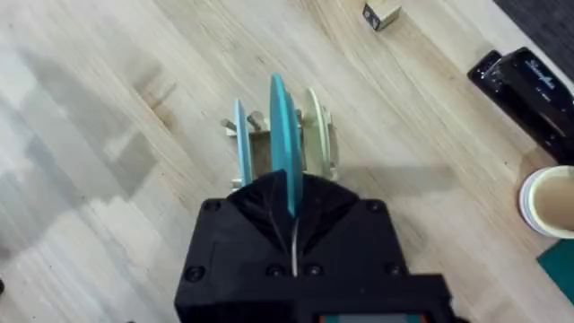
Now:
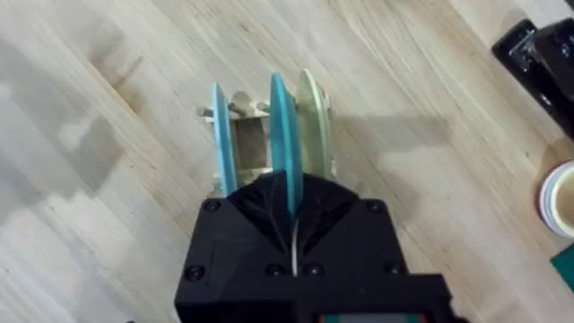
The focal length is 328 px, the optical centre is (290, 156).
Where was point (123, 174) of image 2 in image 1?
[155, 181]
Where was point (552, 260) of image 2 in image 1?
[537, 259]
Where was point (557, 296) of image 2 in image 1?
[545, 294]
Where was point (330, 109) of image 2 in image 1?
[331, 124]
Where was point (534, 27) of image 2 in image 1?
[500, 56]
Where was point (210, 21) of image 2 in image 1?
[233, 55]
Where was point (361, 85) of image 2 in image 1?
[358, 105]
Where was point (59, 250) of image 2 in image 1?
[96, 248]
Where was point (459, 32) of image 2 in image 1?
[439, 61]
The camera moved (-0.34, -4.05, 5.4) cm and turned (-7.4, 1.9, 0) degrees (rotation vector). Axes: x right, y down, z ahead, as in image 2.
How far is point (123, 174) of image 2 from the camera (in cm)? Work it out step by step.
In image 1: (155, 181)
Lens distortion: small
Without the rotation = (155, 181) rotated by (7.4, -1.9, 0) degrees = (142, 139)
Shift in y = 139 − 174 = -35 px
Pixels from centre = 139 − 156 = -17 px
Depth = (focal length × move down − pixels from centre × move ahead) / shift = (328 × (-4.05) − (-17) × 5.4) / (-35) = (-1328.4 − (-91.8)) / (-35) = -1236.6 / (-35) = 35.3 cm
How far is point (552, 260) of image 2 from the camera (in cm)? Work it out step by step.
In image 1: (537, 259)
Lens distortion: small
Without the rotation = (537, 259) rotated by (7.4, -1.9, 0) degrees = (513, 212)
Shift in y = 212 − 260 = -48 px
Pixels from centre = 212 − 156 = 56 px
Depth = (focal length × move down − pixels from centre × move ahead) / shift = (328 × (-4.05) − 56 × 5.4) / (-48) = (-1328.4 − 302.4) / (-48) = -1630.8 / (-48) = 34.0 cm
